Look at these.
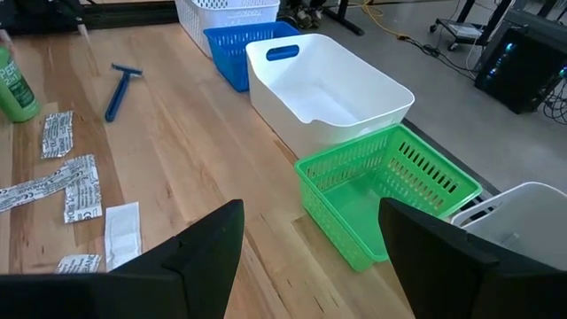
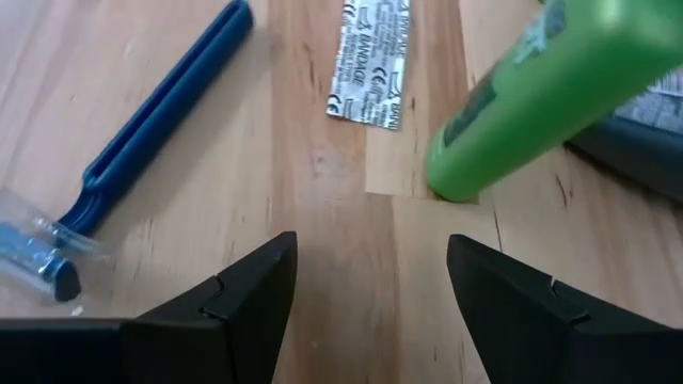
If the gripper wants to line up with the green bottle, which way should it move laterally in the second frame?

Right

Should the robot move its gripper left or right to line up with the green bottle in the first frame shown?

Left

